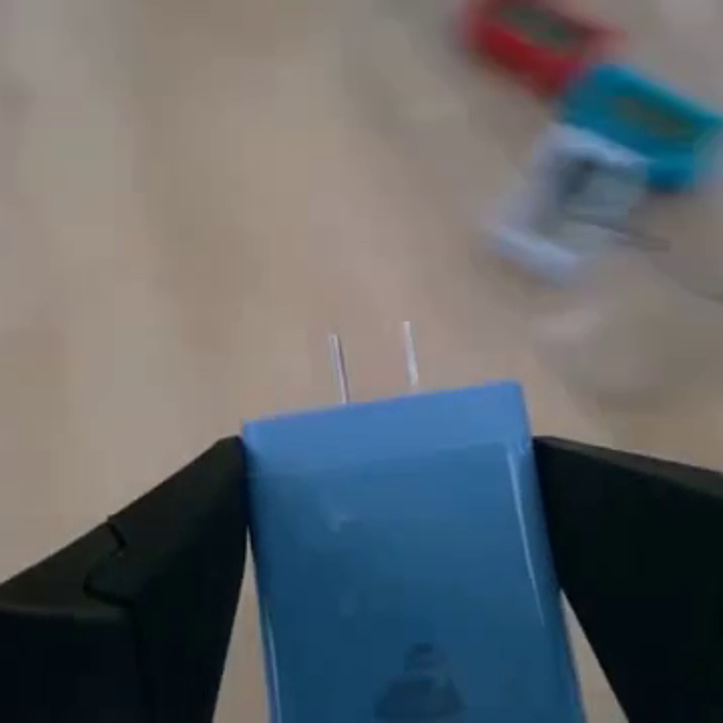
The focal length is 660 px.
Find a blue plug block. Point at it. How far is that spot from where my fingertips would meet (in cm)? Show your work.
Where the fingertips would meet: pixel (400, 468), depth ≈ 10.9 cm
Blue plug block: pixel (408, 585), depth ≈ 9.0 cm
Forward = object depth - fingertip depth = 9.0 - 10.9 = -1.9 cm
Right of the fingertips ≈ -0.1 cm
Down from the fingertips ≈ 1.3 cm
Distance = sqrt(forward^2 + right^2 + down^2) = sqrt((-1.9)^2 + (-0.1)^2 + 1.3^2) = 2.3 cm
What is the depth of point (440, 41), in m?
0.32
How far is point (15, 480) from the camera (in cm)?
25.0
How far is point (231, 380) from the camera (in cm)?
26.1
